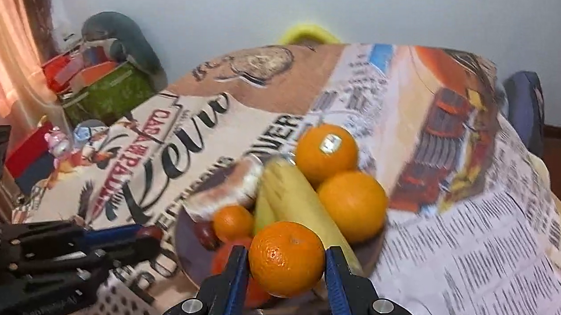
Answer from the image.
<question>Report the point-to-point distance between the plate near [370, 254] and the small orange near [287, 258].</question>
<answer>12.5 centimeters</answer>
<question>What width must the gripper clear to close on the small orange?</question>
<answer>3.3 centimeters</answer>
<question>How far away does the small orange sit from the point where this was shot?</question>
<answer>10.9 centimeters</answer>
